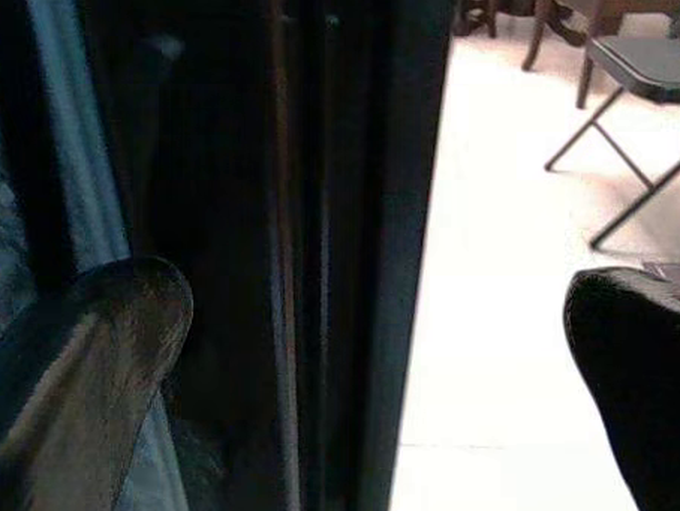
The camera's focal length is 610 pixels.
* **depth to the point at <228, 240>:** 110 millimetres
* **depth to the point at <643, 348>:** 79 millimetres
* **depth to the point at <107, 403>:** 71 millimetres
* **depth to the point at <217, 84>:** 97 millimetres
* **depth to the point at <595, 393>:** 94 millimetres
